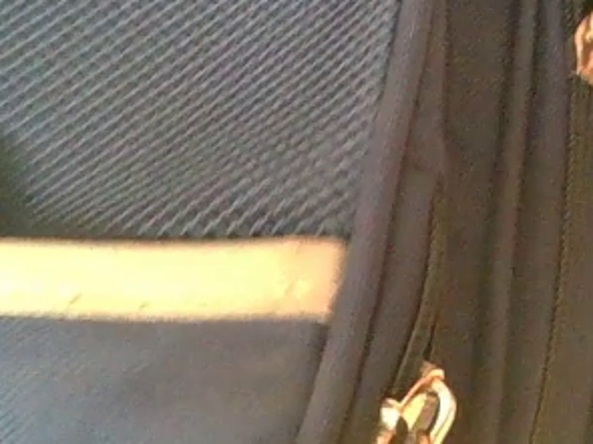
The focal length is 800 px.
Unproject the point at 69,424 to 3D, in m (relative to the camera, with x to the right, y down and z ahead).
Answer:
(-0.029, 0.026, 0.107)

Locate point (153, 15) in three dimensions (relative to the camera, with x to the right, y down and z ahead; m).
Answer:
(-0.020, -0.030, 0.121)

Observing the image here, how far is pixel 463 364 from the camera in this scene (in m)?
0.127

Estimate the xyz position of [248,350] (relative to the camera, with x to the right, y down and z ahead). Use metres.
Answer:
(-0.006, 0.017, 0.104)

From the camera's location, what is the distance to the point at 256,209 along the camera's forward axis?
0.108 meters

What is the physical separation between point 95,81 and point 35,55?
0.037 feet

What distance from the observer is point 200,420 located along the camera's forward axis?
104 millimetres

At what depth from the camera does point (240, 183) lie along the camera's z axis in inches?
4.34

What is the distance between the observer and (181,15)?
120mm

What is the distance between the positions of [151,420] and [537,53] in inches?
3.59

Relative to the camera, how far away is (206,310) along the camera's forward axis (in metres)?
0.106

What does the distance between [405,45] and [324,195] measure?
0.024m

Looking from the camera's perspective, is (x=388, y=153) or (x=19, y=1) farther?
(x=19, y=1)

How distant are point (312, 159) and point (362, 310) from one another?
0.072 feet

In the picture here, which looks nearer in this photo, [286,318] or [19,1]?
[286,318]

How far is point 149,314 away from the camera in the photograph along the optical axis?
0.107 meters

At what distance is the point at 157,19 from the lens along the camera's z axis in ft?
0.397

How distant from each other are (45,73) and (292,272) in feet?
0.161

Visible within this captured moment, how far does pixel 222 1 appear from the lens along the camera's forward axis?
120mm

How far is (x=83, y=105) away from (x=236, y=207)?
1.13 inches
